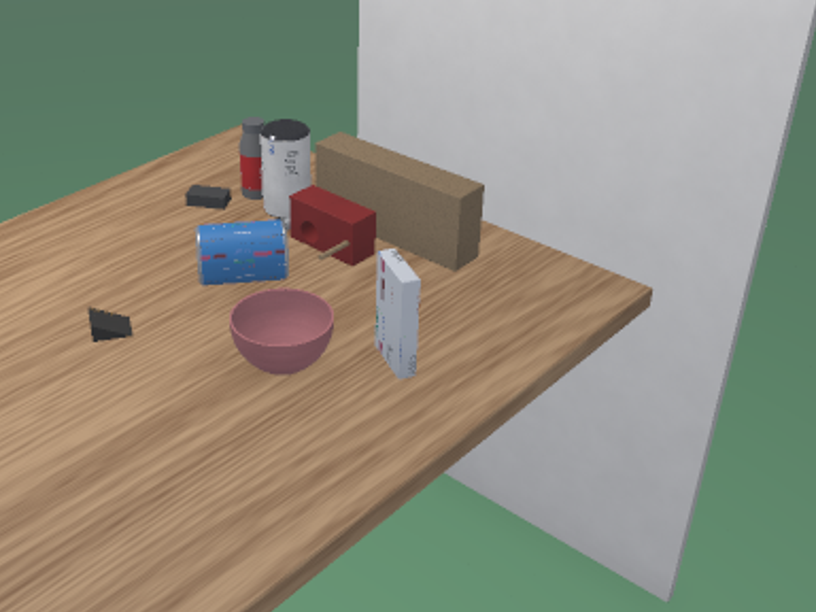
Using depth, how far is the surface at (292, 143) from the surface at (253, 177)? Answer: 0.114 m.
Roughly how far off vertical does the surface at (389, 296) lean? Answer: 0°.
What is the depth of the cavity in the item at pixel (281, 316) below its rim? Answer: 0.056 m.
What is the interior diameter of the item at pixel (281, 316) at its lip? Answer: 0.108 m.
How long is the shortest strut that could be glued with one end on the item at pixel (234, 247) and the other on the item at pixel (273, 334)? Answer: 0.088 m.
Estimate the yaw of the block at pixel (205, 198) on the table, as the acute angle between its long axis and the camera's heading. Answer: 81°.
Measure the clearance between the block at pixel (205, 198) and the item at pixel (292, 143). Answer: 0.052 m.
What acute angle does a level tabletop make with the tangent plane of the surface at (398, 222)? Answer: 90°.
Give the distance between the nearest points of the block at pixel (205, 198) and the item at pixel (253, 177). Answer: 0.019 m.
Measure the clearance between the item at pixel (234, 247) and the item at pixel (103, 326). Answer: 0.095 m.
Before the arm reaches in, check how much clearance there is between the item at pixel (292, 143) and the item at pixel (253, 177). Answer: 0.014 m.
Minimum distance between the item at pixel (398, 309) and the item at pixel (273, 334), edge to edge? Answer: 0.050 m.
